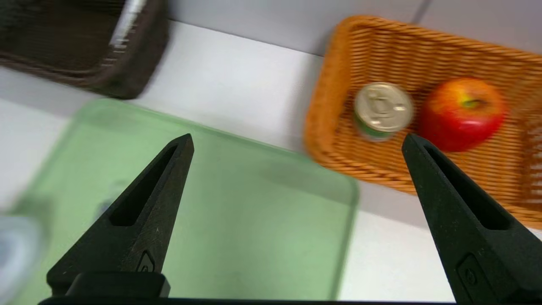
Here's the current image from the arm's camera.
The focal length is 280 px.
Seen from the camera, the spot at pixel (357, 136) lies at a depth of 35 centimetres.
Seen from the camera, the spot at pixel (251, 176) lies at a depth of 34 centimetres.
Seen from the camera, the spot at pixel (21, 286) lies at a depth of 29 centimetres.
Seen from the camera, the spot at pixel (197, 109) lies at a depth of 38 centimetres.
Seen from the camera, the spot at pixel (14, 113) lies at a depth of 37 centimetres.
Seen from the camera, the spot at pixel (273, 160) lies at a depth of 35 centimetres.
